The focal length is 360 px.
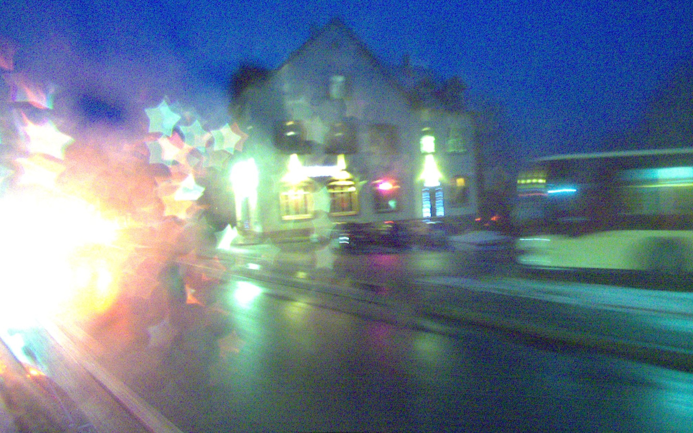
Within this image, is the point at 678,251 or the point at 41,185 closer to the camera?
the point at 678,251

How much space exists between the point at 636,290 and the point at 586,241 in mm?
2088

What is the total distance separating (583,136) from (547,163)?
0.96 meters

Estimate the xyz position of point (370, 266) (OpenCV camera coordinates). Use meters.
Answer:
(0.85, 1.45, 10.46)

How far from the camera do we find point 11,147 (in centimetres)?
4854

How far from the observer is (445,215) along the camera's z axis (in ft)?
97.0

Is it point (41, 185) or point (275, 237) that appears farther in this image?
point (41, 185)

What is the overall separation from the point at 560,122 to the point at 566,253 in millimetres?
3098

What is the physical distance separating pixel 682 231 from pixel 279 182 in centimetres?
1977

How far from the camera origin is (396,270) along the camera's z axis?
9.77 metres

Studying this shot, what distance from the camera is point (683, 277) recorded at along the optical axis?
309 inches

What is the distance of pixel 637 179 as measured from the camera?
8131 millimetres

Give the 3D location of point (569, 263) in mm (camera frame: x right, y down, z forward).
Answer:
(5410, 1104, 8531)

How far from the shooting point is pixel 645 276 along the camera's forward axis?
26.2 ft

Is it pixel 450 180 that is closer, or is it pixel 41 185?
pixel 450 180

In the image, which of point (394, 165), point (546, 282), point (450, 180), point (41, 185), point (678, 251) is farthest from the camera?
point (41, 185)

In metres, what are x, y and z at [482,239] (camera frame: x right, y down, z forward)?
(8.80, 1.47, 22.39)

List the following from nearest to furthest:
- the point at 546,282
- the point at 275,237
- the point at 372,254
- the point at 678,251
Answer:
the point at 546,282
the point at 678,251
the point at 372,254
the point at 275,237

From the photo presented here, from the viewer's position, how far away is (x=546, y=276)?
8702 millimetres

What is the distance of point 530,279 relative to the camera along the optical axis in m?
7.51

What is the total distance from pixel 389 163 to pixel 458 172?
272 inches

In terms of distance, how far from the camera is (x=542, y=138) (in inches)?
352

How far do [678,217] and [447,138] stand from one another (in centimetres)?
2302
